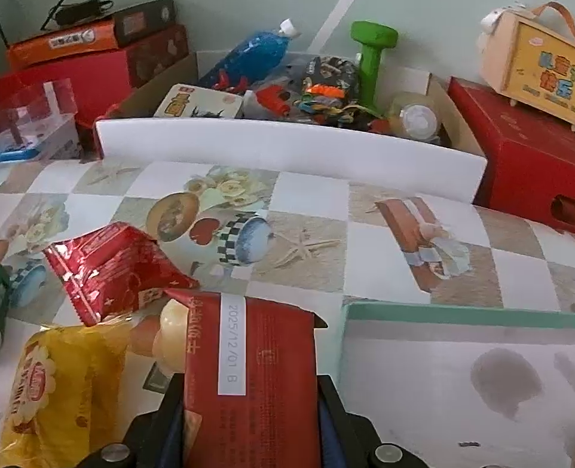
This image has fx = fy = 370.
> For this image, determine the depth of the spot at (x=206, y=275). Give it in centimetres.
About 24.0 cm from the camera.
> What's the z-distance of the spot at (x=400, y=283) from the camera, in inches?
Estimated at 9.5 in.
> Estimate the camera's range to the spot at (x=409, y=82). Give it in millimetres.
That's 567 mm.
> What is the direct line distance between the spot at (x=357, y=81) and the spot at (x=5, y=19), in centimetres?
Approximately 75.3 cm.
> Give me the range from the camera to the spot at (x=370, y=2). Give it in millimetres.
The spot at (x=370, y=2) sits about 501 mm away.
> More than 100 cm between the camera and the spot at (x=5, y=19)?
no
